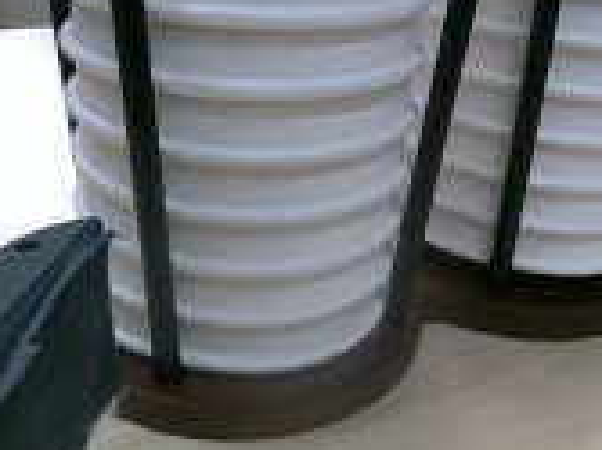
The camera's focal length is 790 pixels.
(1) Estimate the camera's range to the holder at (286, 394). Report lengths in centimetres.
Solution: about 19.1 cm
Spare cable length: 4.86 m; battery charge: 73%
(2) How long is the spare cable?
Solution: 4.86 m
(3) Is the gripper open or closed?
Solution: Can't tell from this view
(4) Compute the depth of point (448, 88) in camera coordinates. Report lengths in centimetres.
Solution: about 18.8 cm
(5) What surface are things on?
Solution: They are on a pale, light-coloured surface that looks like wood.
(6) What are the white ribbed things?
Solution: They are round white containers with raised horizontal ridges.
